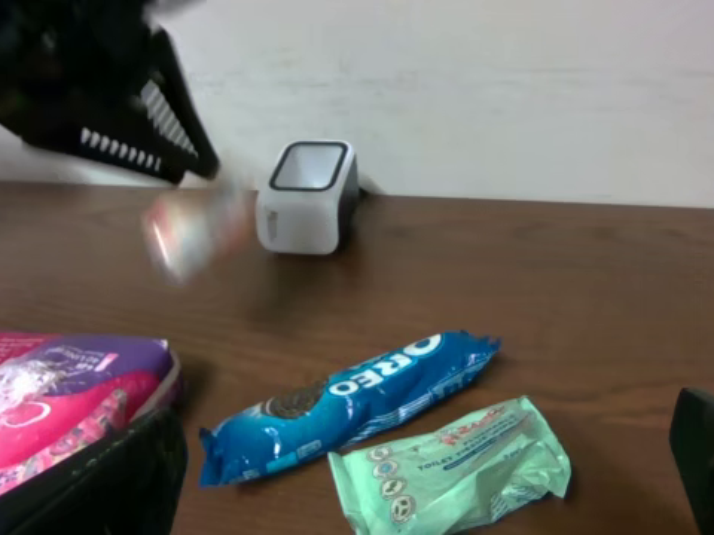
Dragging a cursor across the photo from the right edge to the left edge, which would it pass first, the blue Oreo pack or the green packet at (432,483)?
the green packet
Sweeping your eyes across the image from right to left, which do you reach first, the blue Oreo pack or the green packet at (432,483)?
the green packet
